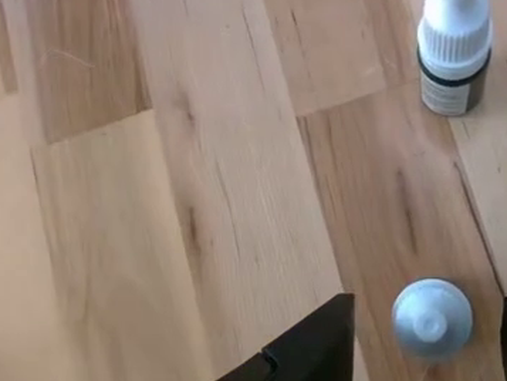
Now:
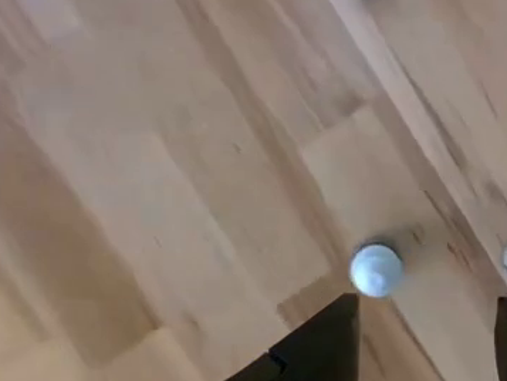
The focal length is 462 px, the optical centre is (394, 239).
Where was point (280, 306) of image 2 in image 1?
[302, 120]
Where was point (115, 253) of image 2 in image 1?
[129, 7]
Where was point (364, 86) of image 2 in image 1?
out of view
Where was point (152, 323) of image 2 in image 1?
[137, 101]
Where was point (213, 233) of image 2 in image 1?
[251, 9]
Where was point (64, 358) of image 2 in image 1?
[17, 120]
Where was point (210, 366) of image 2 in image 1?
[186, 176]
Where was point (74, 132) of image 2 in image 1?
out of view
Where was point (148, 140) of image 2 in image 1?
out of view
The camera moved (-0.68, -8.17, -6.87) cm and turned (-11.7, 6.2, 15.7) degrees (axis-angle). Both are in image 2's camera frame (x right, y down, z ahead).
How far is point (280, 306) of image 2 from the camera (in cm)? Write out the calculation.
Match in image 1: (302, 120)
Lens distortion: small
Without the rotation = (302, 120) rotated by (11.7, -6.2, -15.7) degrees = (194, 48)
Parallax in y = 48 - 306 = -258 px
Pixels from centre = 48 - 239 = -191 px
Depth = (focal length * move down - pixels from centre * move ahead) / parallax = (462 * (-8.17) - (-191) * (-6.87)) / (-258) = (-3774.54 - 1312.17) / (-258) = -5086.71 / (-258) = 19.7 cm
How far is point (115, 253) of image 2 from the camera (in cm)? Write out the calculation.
Match in image 1: (129, 7)
Lens distortion: small
Without the rotation = (129, 7) rotated by (11.7, -6.2, -15.7) degrees = (-63, -41)
Parallax in y = -41 - 253 = -294 px
Pixels from centre = -41 - 239 = -280 px
Depth = (focal length * move down - pixels from centre * move ahead) / parallax = (462 * (-8.17) - (-280) * (-6.87)) / (-294) = (-3774.54 - 1923.6) / (-294) = -5698.14 / (-294) = 19.4 cm
